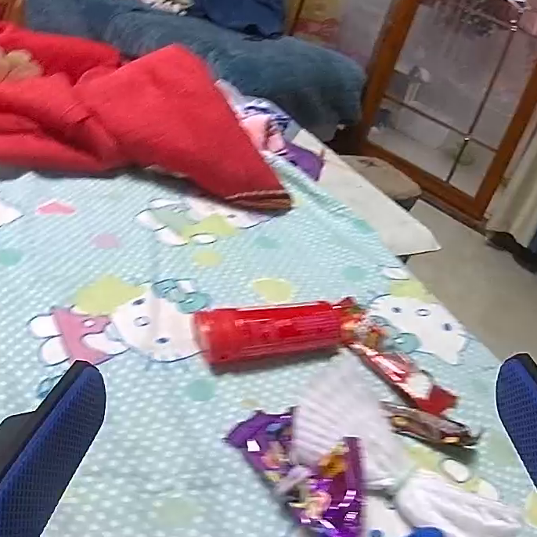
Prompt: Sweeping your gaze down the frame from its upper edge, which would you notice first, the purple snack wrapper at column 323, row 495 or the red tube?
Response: the red tube

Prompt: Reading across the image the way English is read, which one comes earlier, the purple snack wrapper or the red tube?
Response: the red tube

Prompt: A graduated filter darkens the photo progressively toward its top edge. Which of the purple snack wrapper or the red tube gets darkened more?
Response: the red tube

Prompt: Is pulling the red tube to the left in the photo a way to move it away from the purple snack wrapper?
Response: yes

